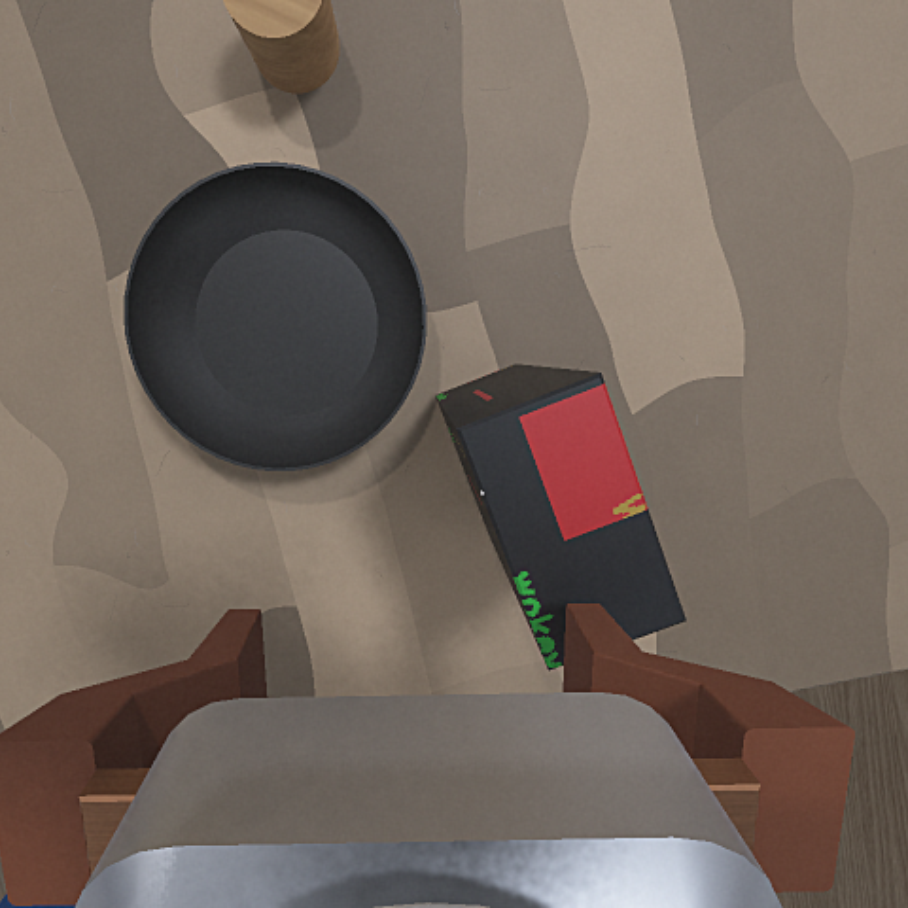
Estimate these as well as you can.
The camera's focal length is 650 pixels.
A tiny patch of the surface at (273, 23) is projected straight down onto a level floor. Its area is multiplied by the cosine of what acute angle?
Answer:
0 degrees
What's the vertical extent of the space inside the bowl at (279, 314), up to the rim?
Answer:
0.02 m
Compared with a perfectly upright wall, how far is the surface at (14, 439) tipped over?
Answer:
90 degrees
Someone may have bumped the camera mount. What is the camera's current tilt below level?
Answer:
80 degrees
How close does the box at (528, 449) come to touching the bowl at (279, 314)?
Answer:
0.01 m
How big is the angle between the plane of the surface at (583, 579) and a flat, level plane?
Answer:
0 degrees
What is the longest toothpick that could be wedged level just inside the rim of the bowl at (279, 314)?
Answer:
0.10 m
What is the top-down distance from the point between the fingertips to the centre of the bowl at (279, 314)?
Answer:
0.08 m
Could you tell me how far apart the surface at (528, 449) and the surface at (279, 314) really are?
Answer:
0.13 m
